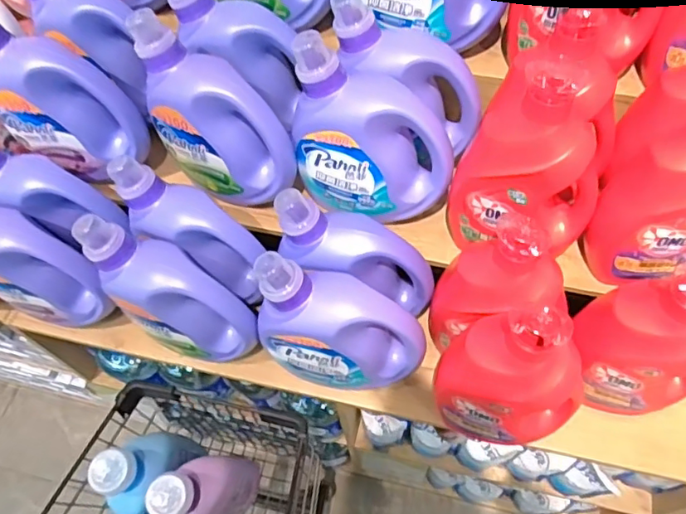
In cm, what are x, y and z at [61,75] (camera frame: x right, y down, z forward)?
(-41.6, -26.9, 84.2)

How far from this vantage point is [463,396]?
0.71m

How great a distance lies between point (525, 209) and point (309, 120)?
0.32 metres

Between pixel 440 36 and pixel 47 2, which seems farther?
pixel 47 2

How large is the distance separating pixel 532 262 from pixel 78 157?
2.479ft

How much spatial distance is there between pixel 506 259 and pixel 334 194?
12.10 inches

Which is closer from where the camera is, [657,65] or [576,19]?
[576,19]

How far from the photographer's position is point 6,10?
1.00 m

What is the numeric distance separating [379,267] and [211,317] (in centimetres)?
25.7

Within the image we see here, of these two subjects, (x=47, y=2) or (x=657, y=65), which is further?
(x=47, y=2)

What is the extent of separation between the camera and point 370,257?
0.77m

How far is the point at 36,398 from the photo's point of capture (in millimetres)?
1856

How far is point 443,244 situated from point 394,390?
24.6 centimetres

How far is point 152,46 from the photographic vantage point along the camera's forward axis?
2.506ft

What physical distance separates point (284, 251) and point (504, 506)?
111.7cm

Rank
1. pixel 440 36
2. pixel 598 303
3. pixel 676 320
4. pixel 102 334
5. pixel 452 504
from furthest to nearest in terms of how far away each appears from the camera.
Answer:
pixel 452 504, pixel 102 334, pixel 440 36, pixel 598 303, pixel 676 320

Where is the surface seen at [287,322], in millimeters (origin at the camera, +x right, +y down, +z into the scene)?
(-71, 85, 717)

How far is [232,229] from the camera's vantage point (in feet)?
2.79

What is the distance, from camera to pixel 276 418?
2.963 ft

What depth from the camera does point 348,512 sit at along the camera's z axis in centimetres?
154.0

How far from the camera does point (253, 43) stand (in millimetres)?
856

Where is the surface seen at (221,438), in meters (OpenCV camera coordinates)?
(-0.251, 0.378, 1.163)

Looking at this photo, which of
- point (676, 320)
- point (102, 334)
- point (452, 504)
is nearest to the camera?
point (676, 320)
